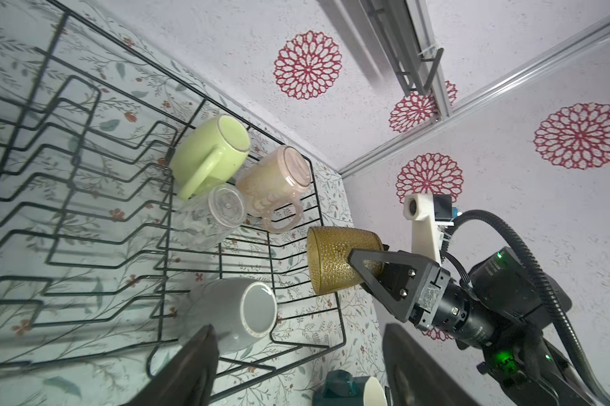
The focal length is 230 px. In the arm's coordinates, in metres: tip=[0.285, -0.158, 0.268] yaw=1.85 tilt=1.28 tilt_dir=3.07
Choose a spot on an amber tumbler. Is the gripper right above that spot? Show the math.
Amber tumbler: at (332, 264)
Going straight down, the gripper lands at: (108, 368)
Gap right in the picture ≈ 0.107 m
Gap up in the picture ≈ 0.081 m
Picture right, in the arm's axes = (cos(yaw), sin(yaw)) = (cos(1.85), sin(1.85)) = (-0.276, 0.961)
Picture up, in the arm's axes = (-sin(yaw), cos(yaw)) = (-0.961, -0.276)
Move = gap right * picture right + gap up * picture up = 0.107 * (-0.276, 0.961) + 0.081 * (-0.961, -0.276) = (-0.107, 0.080) m
Goal = tip + move = (0.285, -0.158) + (-0.107, 0.080) = (0.178, -0.078) m
Distance to move = sqrt((-0.107)^2 + 0.080^2) = 0.134 m
Lined up (within 0.02 m)? 0.134 >= 0.02, so no
